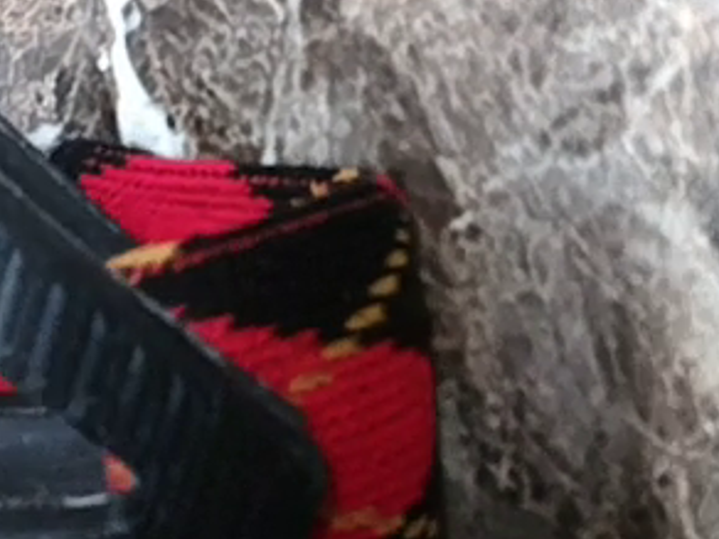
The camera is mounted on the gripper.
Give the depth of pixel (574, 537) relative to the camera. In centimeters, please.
8.8 cm.
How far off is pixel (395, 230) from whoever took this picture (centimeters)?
9.0 cm.
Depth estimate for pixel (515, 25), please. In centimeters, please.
9.2 cm.
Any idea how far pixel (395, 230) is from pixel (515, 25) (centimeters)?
2.7 cm.
